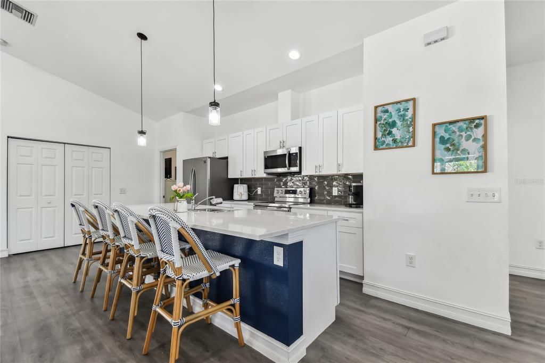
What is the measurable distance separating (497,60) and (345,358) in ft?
8.45

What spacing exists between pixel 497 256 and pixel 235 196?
3977 mm

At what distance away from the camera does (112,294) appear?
2.73 meters

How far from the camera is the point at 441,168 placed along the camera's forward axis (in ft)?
7.58

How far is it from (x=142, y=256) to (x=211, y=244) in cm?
54

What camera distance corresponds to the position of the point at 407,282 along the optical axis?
8.16 ft

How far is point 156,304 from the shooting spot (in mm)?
1773

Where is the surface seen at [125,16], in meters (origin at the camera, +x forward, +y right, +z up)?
(3.13, -1.80, 2.02)

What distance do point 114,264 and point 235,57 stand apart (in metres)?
2.89

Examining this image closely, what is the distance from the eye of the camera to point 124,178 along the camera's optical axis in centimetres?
565

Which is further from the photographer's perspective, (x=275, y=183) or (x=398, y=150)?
(x=275, y=183)

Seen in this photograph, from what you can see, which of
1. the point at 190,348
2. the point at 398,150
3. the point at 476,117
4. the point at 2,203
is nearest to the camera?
the point at 190,348

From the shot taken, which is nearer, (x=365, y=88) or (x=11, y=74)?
(x=365, y=88)

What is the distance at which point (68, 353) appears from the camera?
5.87ft

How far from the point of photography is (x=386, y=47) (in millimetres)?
2660

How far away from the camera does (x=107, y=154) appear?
541cm

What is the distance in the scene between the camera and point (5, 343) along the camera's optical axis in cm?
189

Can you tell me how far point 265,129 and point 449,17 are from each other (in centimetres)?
277

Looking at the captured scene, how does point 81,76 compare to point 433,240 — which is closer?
point 433,240

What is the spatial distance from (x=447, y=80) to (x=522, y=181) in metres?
2.10

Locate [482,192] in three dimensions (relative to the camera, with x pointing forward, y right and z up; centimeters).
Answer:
(212, 175, -10)

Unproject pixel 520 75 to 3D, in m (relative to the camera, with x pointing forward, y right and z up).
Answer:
(3.29, 3.20, 1.37)

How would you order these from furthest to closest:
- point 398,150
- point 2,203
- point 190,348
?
point 2,203, point 398,150, point 190,348
